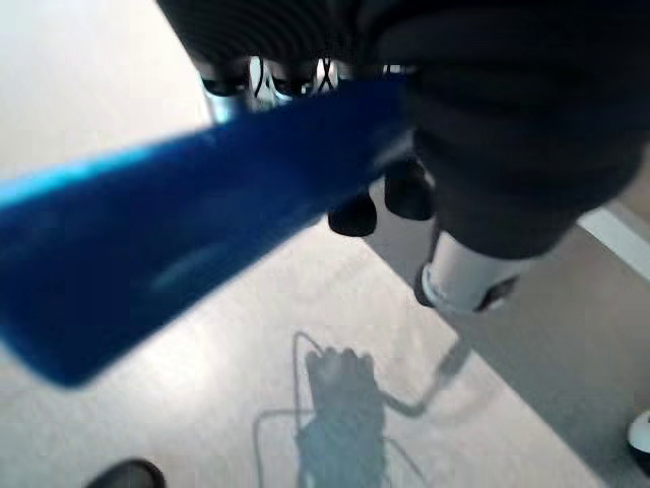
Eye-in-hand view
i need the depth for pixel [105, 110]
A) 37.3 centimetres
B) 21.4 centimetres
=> A
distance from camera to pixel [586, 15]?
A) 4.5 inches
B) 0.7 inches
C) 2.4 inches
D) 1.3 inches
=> D
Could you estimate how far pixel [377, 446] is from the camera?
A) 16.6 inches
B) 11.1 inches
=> B
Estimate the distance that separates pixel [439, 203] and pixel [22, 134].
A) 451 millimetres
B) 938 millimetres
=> A
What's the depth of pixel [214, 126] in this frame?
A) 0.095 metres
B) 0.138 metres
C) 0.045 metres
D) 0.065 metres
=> D
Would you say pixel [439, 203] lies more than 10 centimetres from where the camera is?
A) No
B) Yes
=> A
